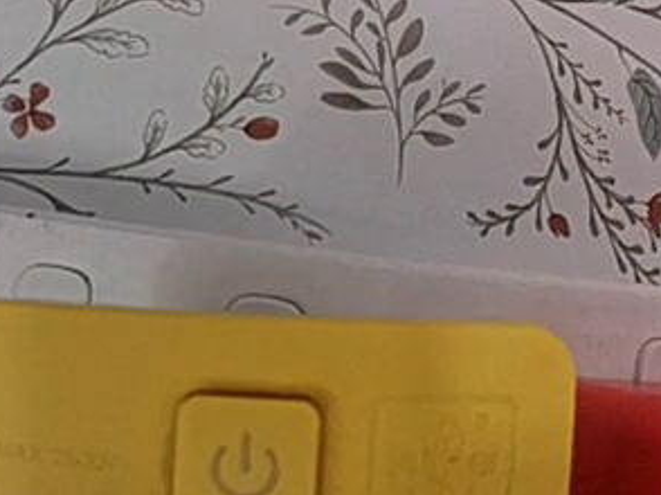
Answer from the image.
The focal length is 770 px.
how far between point (x=403, y=172) and point (x=136, y=424)
[mm] Roughly is fine. Just the number.
127
Based on this photo, what's the distance between point (x=455, y=439) and point (x=495, y=390)? [mm] Roughly is fine. Just the number.
6
If I'm looking through this camera, how far away is point (x=241, y=172)? [mm] Roughly is fine. Just the number.
178
Find the real distance, not the image one, between point (x=16, y=176) and point (x=540, y=235). [mm] Roughly is fine. Just the number.
127
From this vantage point, how far off is point (x=455, y=439)? [mm] Roughly is fine. Just the number.
65
How far back from the lens is point (x=540, y=235)? [mm] Roughly is fine. Just the number.
180
From the camera, how far is point (x=495, y=390)? [mm] Roughly is fine. Just the number.
66
So how far away from us is point (x=136, y=424) in this picture? [mm] Roughly is fine. Just the number.
62
